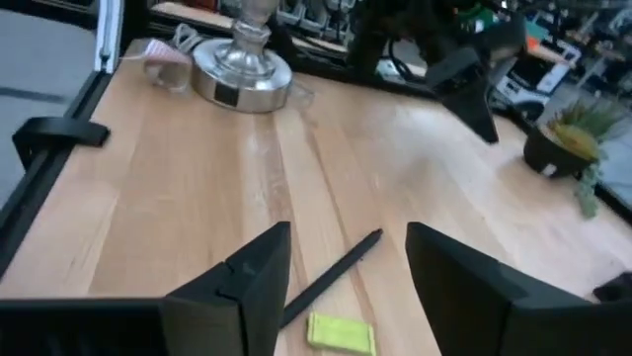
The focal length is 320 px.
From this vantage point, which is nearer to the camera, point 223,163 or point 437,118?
point 223,163

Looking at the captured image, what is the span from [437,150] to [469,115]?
10.5cm

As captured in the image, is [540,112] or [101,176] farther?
[540,112]

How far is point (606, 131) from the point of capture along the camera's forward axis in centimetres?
51.1

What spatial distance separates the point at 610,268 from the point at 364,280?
34.9 cm

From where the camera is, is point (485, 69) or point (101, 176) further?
point (485, 69)

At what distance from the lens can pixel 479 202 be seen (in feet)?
1.361

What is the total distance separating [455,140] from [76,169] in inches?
20.23

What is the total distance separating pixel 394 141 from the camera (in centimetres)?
46.5

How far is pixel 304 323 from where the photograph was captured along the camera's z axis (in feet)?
0.719

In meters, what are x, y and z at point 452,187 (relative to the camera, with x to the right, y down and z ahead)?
(0.178, 0.007, 0.421)

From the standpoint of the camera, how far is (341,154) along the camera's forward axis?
39.5 cm

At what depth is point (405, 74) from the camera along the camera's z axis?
62.9 cm

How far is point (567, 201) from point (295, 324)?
1.629 ft

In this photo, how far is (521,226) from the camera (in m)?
0.402

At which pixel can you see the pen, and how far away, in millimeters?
(331, 277), 251 millimeters

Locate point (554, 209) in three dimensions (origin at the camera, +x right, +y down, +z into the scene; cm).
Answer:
(34.6, 4.0, 46.3)

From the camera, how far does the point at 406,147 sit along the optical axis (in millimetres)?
461
